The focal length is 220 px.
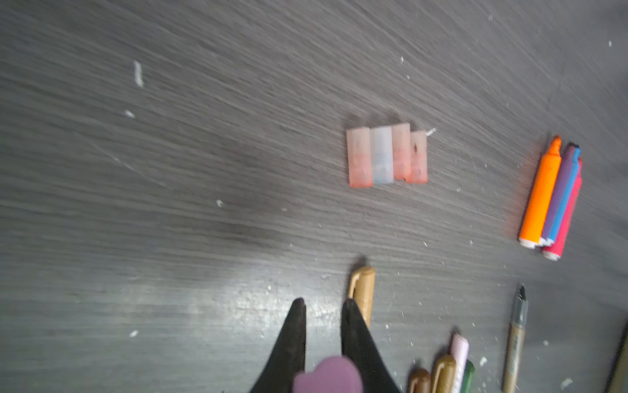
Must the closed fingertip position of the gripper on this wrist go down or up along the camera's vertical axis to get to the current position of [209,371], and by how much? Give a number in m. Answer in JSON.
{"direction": "down", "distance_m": 0.048}

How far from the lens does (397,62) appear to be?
6.37 inches

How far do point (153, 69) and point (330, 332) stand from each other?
5.26 inches

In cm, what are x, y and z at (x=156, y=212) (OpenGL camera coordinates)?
(-8.4, -1.2, -11.1)

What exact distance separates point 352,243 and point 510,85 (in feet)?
0.720

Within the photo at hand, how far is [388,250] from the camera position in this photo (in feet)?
0.565

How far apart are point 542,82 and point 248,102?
0.314 metres

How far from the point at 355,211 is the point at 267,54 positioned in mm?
108

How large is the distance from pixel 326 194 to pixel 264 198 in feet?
0.134

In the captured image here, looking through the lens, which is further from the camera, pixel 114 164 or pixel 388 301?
pixel 388 301

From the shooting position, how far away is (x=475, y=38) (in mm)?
193

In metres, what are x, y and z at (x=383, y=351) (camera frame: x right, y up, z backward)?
(0.050, -0.124, -0.179)

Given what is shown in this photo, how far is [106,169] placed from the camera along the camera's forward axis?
0.102 meters

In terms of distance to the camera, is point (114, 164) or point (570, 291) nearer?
point (114, 164)

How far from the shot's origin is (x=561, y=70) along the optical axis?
0.839 feet

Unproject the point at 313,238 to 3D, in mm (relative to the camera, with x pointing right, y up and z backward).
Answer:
(-6, -31, -146)

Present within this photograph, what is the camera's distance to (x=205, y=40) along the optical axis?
0.113m

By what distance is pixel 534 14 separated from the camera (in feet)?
0.741

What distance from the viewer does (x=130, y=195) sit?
106 mm

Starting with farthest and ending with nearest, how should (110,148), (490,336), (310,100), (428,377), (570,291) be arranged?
(570,291) > (490,336) > (428,377) > (310,100) > (110,148)

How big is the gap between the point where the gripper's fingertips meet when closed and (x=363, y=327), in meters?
0.028

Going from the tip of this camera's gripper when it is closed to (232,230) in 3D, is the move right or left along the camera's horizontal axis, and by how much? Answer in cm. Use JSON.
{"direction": "left", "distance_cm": 5.1}

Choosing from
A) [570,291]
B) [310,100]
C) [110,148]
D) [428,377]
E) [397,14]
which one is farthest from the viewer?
[570,291]

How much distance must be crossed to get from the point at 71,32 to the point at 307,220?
13.7 centimetres

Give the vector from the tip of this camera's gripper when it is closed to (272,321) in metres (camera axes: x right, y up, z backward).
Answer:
(-0.031, -0.029, -0.045)

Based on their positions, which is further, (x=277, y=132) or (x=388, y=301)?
(x=388, y=301)

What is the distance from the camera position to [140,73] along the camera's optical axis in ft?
0.342
